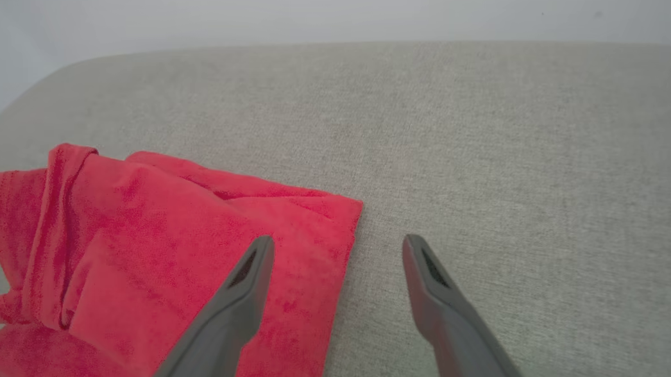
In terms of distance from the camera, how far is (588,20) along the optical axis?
0.413 metres

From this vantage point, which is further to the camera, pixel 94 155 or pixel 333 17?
pixel 333 17

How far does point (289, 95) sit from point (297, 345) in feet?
0.756

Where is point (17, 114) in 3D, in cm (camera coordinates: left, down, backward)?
(48.0, -11.2, -45.2)

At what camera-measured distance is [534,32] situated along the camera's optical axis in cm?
44.4

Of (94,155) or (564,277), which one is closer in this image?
(564,277)

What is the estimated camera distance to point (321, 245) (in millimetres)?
173

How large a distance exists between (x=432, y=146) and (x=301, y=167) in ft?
0.325

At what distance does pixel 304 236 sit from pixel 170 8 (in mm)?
606

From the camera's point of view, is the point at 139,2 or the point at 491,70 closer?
the point at 491,70

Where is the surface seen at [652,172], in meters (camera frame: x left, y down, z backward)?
(-0.198, -0.010, -0.194)

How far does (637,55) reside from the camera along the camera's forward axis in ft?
0.869

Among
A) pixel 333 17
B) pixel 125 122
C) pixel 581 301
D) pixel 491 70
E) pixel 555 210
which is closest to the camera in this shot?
pixel 581 301

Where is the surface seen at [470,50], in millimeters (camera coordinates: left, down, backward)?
(-129, -132, -304)

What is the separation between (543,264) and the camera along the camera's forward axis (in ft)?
0.567

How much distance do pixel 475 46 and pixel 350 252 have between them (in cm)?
25.0

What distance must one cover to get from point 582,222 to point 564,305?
2.10 inches

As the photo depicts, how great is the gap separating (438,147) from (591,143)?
3.94 inches

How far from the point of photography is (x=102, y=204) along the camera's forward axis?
18.3 cm

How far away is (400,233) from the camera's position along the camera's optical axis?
7.83 inches

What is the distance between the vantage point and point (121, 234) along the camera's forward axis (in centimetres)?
17.5

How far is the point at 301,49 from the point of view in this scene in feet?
1.191

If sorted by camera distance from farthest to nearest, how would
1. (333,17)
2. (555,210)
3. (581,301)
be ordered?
(333,17)
(555,210)
(581,301)
